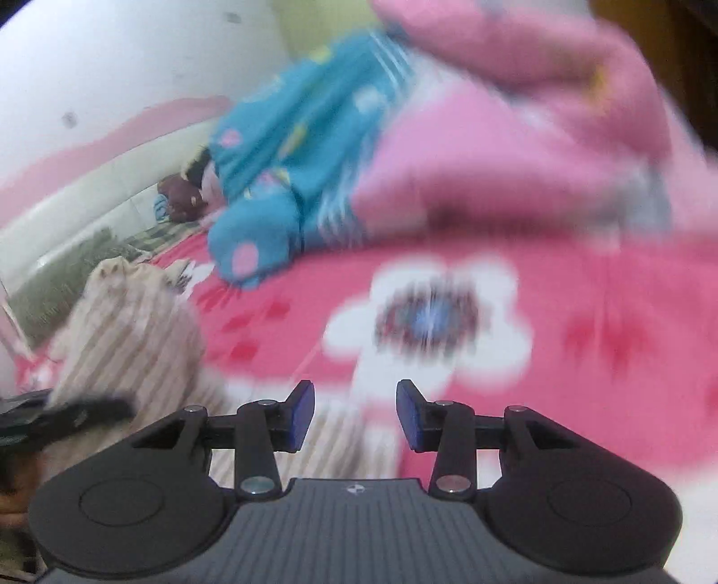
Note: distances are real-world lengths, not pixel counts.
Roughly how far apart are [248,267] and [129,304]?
0.39 metres

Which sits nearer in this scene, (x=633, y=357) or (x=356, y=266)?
(x=633, y=357)

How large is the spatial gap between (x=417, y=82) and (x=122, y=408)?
2.153 feet

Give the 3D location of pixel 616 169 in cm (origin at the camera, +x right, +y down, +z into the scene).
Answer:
(37.1, -20.5, 35.0)

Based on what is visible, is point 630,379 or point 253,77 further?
point 253,77

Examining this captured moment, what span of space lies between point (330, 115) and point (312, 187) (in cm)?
19.5

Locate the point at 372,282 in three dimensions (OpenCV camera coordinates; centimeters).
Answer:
(1.6, -3.9, 47.4)

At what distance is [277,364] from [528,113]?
21.82 inches

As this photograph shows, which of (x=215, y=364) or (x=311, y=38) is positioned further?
(x=311, y=38)

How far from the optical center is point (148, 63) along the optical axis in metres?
1.01

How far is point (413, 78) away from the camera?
52.3 centimetres

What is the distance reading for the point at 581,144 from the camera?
376 millimetres

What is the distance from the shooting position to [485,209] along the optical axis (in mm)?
422

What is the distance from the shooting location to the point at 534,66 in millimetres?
431

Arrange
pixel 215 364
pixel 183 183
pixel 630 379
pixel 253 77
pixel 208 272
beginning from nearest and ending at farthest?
pixel 630 379 < pixel 215 364 < pixel 208 272 < pixel 183 183 < pixel 253 77

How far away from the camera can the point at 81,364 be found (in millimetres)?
159

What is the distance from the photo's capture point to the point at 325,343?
1.311ft

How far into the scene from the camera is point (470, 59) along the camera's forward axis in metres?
0.49

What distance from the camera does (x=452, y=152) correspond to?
0.42 metres

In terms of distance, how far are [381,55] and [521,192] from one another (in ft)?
1.48

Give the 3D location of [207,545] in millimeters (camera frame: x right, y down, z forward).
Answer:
(-24, 37, 39)

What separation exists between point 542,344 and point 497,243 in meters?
0.21

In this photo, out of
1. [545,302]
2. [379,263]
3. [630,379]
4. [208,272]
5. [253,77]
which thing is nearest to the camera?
[630,379]
